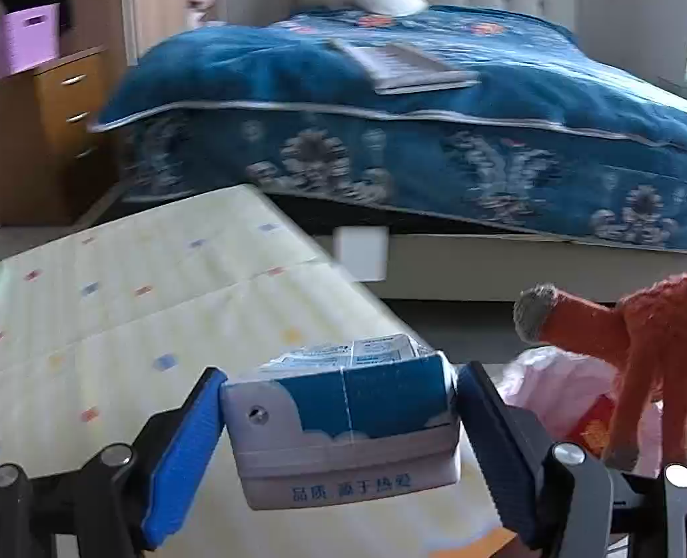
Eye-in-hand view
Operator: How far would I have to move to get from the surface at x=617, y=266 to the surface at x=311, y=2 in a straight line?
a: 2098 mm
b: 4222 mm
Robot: a
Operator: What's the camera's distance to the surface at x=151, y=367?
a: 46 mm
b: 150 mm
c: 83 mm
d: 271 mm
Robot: d
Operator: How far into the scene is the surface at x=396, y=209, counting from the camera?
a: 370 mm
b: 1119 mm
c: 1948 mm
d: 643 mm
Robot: d
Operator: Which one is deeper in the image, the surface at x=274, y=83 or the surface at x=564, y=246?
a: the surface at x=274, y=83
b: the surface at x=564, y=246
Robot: b
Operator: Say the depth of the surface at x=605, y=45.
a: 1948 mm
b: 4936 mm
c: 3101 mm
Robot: a
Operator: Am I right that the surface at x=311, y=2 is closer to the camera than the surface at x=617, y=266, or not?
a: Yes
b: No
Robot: b
